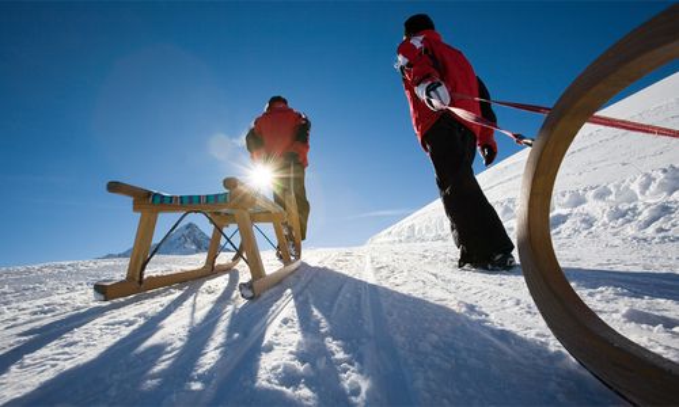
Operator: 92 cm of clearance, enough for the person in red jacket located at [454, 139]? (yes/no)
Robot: Yes.
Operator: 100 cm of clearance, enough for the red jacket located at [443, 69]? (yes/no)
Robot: Yes.
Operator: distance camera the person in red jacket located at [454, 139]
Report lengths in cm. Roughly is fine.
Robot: Approx. 252 cm.
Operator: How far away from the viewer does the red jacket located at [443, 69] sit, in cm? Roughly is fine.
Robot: Approx. 256 cm.
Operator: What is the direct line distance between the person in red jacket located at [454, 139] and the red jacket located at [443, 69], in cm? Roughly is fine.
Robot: Approx. 47 cm.
